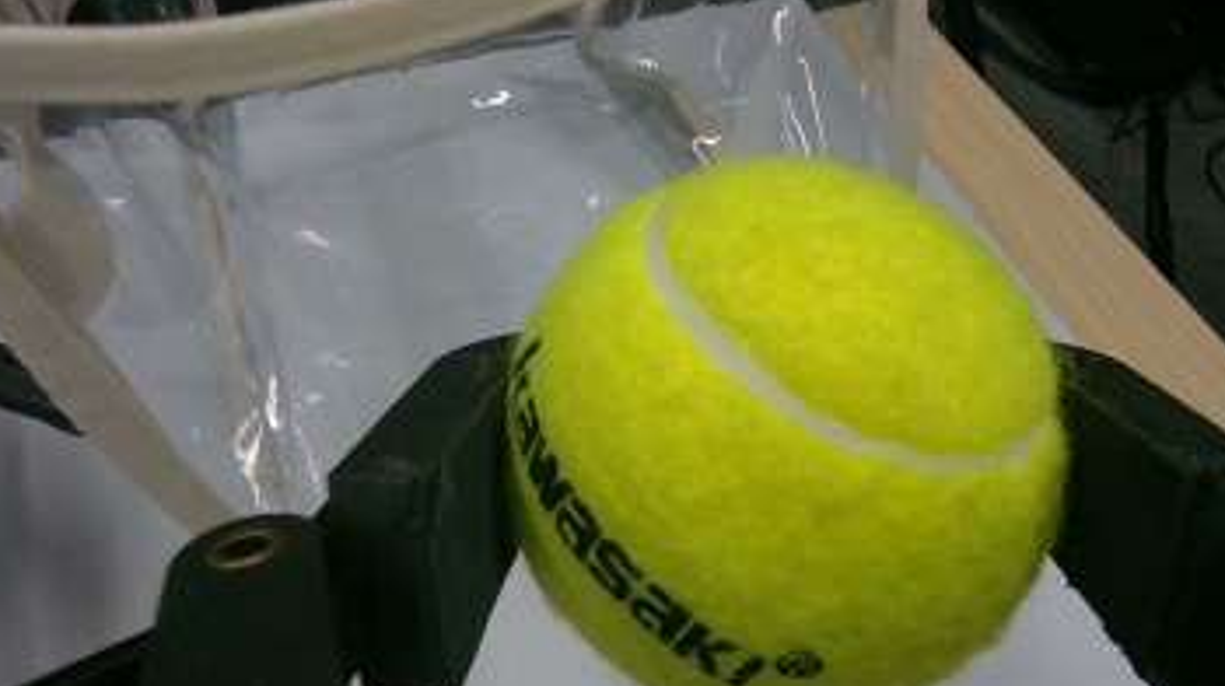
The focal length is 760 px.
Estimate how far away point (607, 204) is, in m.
0.376
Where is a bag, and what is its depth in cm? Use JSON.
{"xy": [292, 190], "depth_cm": 36.0}
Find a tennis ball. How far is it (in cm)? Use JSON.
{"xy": [785, 439], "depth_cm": 6.7}
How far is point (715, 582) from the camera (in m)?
0.068
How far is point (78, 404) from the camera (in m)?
0.148
